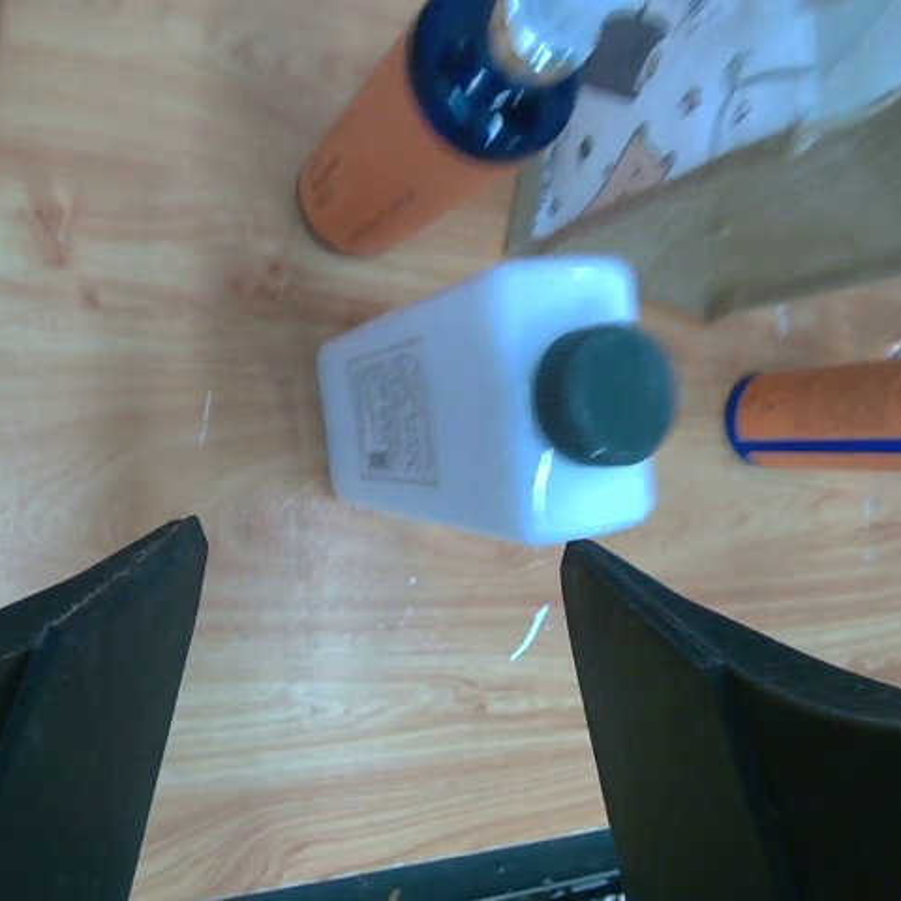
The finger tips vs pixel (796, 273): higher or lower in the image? Lower.
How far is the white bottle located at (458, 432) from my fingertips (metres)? About 0.071 metres.
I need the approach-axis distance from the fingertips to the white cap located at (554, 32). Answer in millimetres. About 121 millimetres.
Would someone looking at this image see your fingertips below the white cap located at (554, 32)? Yes.
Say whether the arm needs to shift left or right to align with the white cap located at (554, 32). Right.
